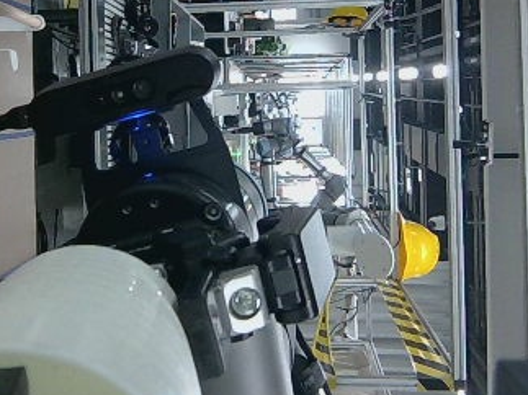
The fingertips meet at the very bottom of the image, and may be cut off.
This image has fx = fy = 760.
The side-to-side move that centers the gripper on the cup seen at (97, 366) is 3 cm to the left.
